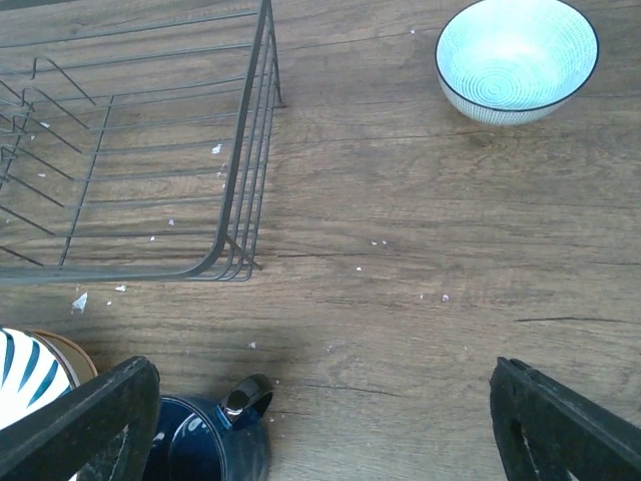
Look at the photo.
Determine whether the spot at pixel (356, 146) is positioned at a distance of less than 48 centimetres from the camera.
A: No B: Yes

B

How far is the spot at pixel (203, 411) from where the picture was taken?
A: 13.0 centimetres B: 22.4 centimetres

B

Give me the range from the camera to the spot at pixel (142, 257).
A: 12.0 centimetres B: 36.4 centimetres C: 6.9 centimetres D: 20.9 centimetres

B

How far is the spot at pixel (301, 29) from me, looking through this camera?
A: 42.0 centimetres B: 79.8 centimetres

A

